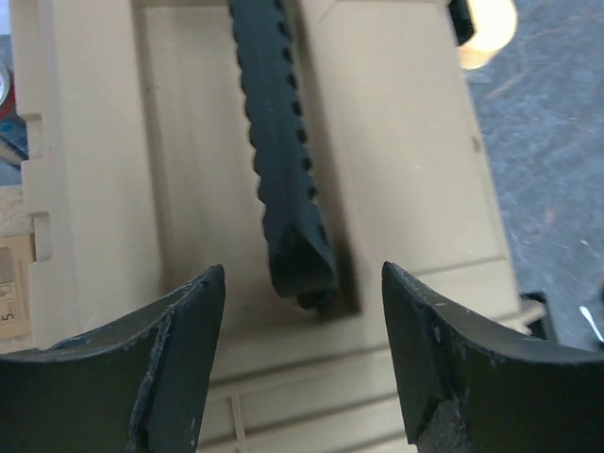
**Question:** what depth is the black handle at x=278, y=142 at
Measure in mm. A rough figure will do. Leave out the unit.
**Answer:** 120

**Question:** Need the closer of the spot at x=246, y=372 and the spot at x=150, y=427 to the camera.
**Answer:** spot at x=150, y=427

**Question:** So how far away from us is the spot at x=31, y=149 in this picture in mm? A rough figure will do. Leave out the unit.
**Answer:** 147

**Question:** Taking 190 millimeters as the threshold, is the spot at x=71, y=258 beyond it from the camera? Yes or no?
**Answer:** No.

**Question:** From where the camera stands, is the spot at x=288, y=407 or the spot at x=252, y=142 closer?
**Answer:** spot at x=252, y=142

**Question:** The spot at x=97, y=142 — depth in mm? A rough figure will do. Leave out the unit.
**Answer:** 148

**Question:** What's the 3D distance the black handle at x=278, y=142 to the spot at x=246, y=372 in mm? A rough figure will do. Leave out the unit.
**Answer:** 90

